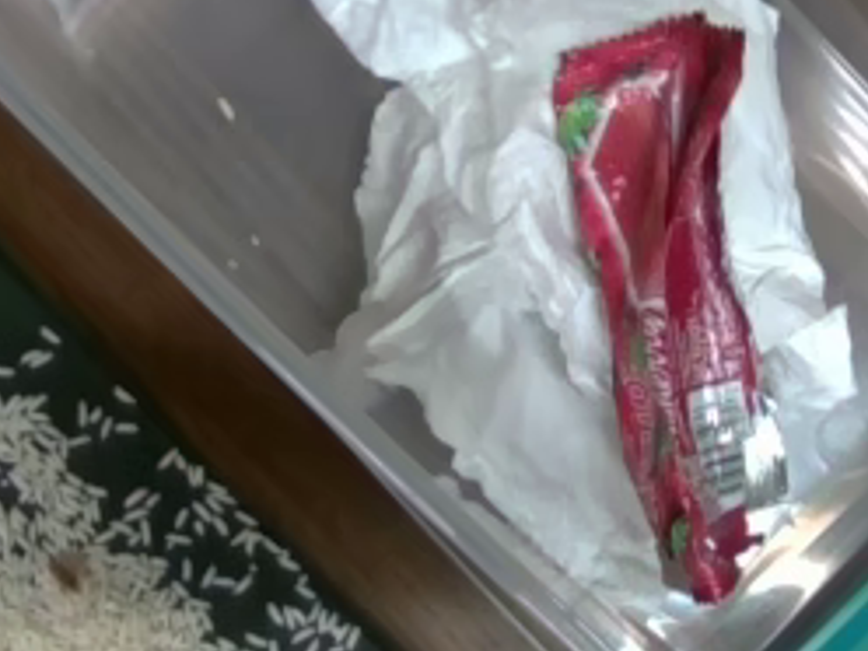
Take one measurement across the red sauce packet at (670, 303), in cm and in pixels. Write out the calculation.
Real size ≈ 13.6 cm
Edge pixels: (643, 31), (701, 598)
Apparent size = √((701 - 643)² + (598 - 31)²) = 570 px
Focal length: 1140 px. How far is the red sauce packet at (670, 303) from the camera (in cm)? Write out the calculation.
Depth = focal length · real size / apparent size = 1140 · 13.6 / 570 = 27.2 cm
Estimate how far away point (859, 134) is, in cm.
33.4
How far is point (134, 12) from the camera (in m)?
0.311
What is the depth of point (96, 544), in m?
0.311
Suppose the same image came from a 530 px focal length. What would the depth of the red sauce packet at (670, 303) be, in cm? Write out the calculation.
Depth = focal length · real size / apparent size = 530 · 13.6 / 570 = 12.6 cm
